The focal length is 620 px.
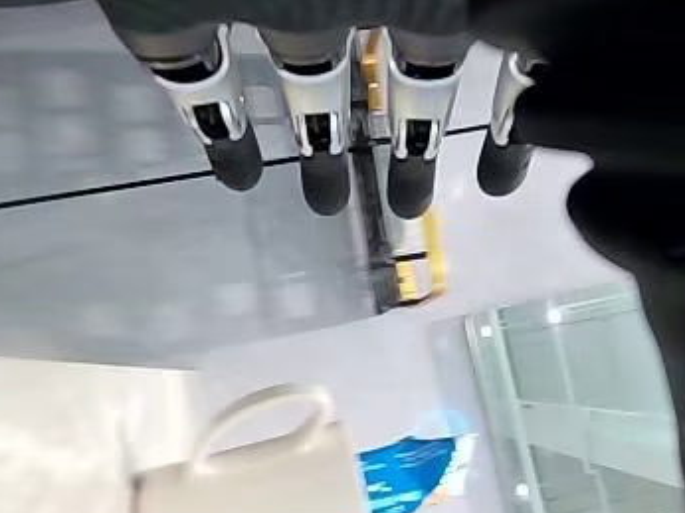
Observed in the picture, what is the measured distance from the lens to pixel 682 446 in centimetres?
7.7

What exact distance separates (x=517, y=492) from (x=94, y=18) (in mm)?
650

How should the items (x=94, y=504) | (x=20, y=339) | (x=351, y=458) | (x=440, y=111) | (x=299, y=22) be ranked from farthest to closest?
1. (x=20, y=339)
2. (x=351, y=458)
3. (x=94, y=504)
4. (x=440, y=111)
5. (x=299, y=22)

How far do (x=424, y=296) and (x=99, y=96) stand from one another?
0.378 m

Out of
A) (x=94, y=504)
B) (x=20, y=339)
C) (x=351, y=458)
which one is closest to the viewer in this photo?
(x=94, y=504)

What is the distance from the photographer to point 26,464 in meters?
0.196

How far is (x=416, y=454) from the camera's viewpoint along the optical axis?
396 millimetres

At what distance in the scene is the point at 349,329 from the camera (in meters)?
0.634

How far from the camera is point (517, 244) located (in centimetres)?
67.6

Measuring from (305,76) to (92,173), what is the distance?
54.6 cm

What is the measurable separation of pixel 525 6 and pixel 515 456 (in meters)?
0.645

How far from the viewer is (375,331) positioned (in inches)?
25.09

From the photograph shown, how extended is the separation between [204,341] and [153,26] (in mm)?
542

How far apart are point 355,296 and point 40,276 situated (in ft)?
0.986

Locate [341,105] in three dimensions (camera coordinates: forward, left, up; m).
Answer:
(0.141, 0.000, 0.034)

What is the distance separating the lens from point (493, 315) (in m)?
0.652

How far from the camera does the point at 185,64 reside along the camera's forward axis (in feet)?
0.408

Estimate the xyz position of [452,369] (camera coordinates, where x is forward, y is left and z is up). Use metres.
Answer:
(0.643, -0.118, -0.122)

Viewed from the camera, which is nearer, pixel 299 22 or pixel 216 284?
pixel 299 22

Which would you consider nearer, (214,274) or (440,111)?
(440,111)

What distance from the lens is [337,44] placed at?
109mm

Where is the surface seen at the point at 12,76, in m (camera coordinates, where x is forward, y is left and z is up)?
(0.621, 0.315, 0.171)

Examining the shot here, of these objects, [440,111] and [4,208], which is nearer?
[440,111]
